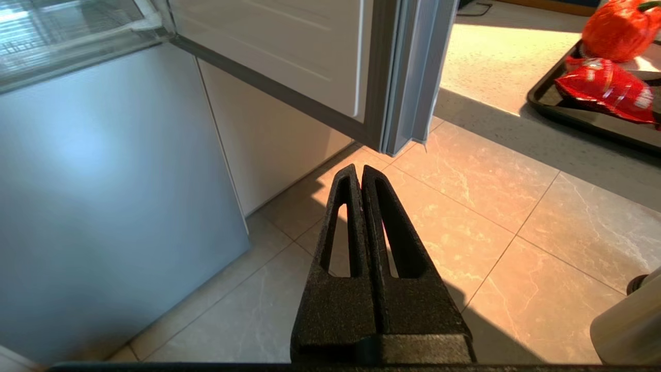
**does the red packet near <604, 88> sit closer to the lens than point <532, 331> does
True or false?**
true

**How far is it from the red packet near <604, 88> over to point <601, 75>? [millimeters] Reply in plain English.**
As the crow flies, the red packet near <604, 88> to point <601, 75> is 18 millimeters.

**How far is point <482, 66> located from point <166, 178>? [millimeters] Reply in plain English.**
Going straight from point <482, 66> to point <166, 178> covers 729 millimeters.

**Which is farther out, point <166, 178> or point <459, 296>? Reply in plain English.**
Of point <166, 178> and point <459, 296>, the one farther from the camera is point <459, 296>.

**Where along the depth axis is point <482, 66>, counting from the camera? [millimeters] Reply in plain English.**
Relative to the camera, point <482, 66> sits at a depth of 441 millimeters.

**From where this photo was taken, how far away is point <163, 190>? [millimeters] Reply in plain English.**
Judging by eye, point <163, 190> is 835 millimeters from the camera.

